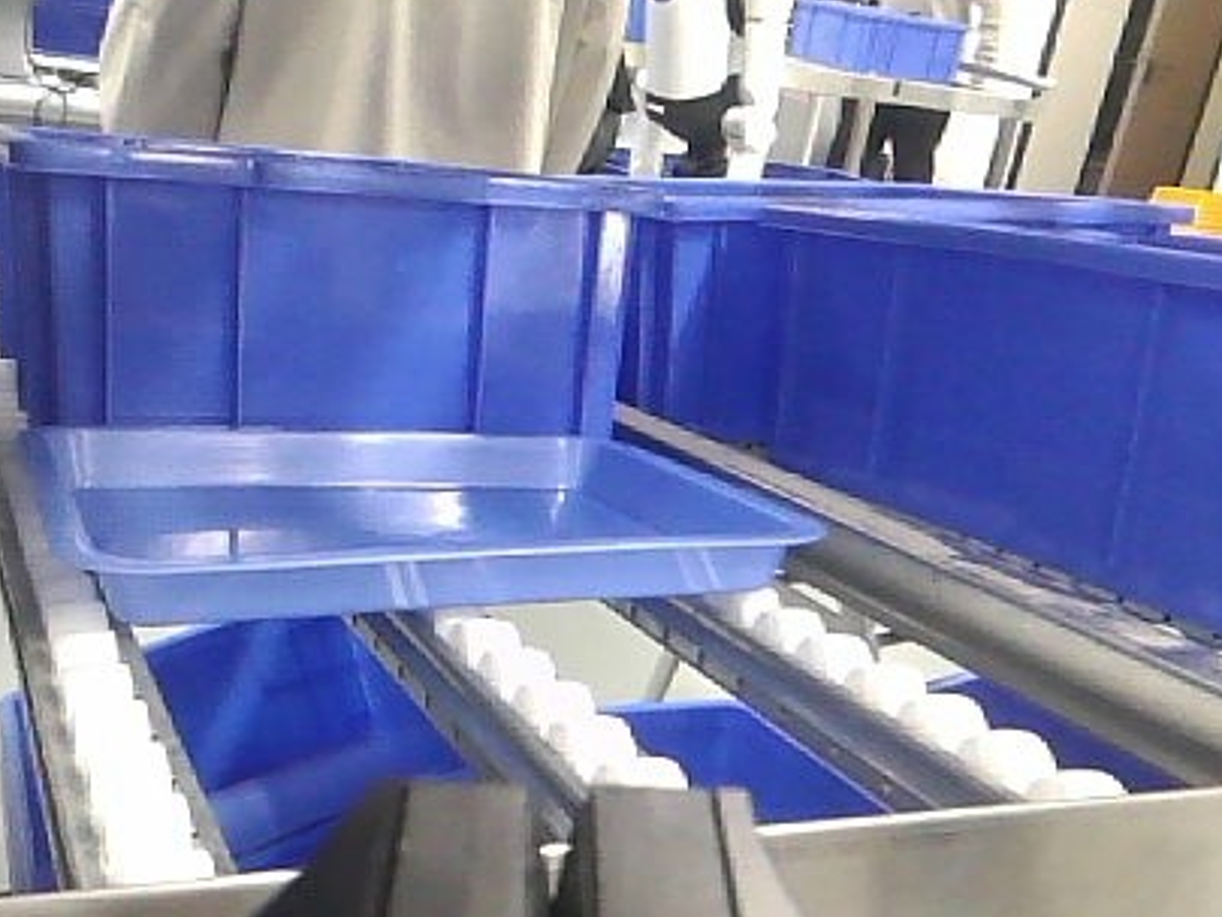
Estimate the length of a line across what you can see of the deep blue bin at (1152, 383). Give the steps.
True size ≈ 16.4 cm
Endpoints: (1126, 594), (1170, 244)
Apparent size = √((1170 − 1126)² + (594 − 244)²) = 353 px
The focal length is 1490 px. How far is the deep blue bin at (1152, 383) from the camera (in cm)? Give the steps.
Distance = focal length × true size ÷ apparent size = 1490 × 16.4 ÷ 353 = 69.2 cm
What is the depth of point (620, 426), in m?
0.935
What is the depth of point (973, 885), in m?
0.427
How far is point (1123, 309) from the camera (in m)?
0.728
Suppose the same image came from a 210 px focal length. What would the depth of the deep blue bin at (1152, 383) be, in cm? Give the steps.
Distance = focal length × true size ÷ apparent size = 210 × 16.4 ÷ 353 = 9.8 cm
